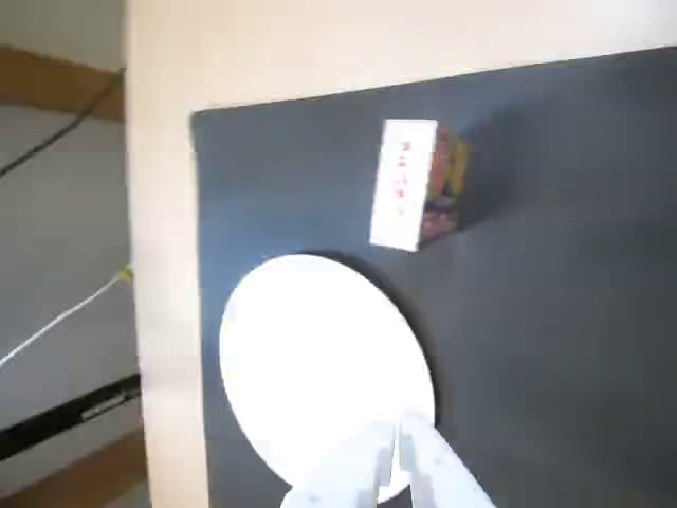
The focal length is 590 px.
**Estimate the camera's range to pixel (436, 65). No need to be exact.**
264 millimeters

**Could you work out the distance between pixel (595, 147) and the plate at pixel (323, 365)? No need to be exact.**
186 millimeters

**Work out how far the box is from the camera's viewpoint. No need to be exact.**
200 millimeters

